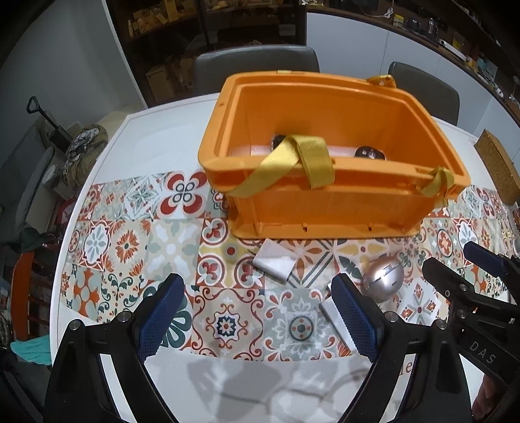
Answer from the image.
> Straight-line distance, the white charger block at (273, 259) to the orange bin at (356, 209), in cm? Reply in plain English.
The distance from the white charger block at (273, 259) to the orange bin at (356, 209) is 11 centimeters.
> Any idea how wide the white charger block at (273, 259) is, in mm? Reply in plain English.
The breadth of the white charger block at (273, 259) is about 46 millimeters.
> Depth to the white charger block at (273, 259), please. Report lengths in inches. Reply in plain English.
The distance between the lens and the white charger block at (273, 259) is 9 inches.
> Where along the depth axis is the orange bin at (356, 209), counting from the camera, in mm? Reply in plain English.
Relative to the camera, the orange bin at (356, 209) sits at a depth of 206 millimeters.
